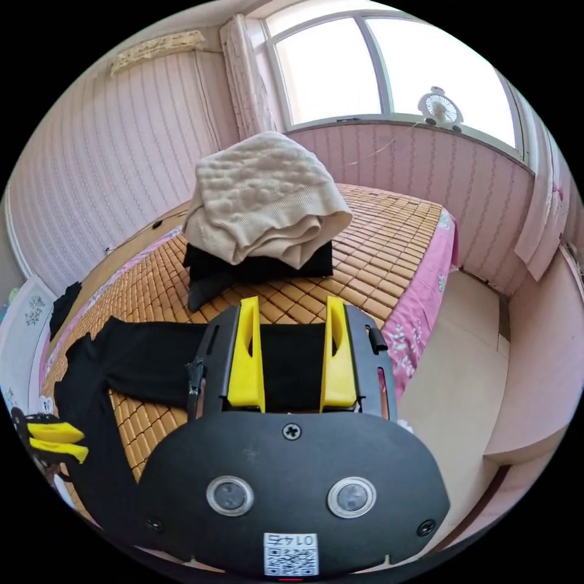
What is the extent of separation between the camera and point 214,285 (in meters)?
0.338

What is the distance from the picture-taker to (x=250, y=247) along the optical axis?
0.271 meters

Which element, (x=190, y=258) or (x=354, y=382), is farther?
(x=190, y=258)

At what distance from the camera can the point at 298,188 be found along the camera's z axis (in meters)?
0.257

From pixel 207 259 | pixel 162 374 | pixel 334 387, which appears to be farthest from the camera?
pixel 207 259

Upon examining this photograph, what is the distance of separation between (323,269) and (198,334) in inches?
10.13

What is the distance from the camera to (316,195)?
0.250 m

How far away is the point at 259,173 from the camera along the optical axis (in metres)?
0.268

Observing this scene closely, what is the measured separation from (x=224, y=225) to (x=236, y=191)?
0.072m

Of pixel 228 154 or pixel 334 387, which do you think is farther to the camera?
pixel 228 154

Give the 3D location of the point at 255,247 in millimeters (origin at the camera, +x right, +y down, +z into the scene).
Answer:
(-63, -82, 269)

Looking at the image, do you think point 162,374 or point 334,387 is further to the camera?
point 162,374

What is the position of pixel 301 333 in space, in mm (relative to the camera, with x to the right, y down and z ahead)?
(12, 51, 244)

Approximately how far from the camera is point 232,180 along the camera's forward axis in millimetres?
273

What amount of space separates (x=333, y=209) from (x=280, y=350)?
0.226 meters

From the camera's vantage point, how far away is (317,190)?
0.250m

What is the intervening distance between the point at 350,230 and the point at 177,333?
1.528 ft

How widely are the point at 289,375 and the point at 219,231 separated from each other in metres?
0.267

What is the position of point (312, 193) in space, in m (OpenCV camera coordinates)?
(0.033, -0.172, 0.251)

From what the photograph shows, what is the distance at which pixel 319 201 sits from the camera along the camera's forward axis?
0.249 meters

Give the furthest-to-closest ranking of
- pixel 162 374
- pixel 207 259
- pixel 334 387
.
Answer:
pixel 207 259 > pixel 162 374 > pixel 334 387

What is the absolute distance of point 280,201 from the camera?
0.876 ft

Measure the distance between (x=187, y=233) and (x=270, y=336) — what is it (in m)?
0.286
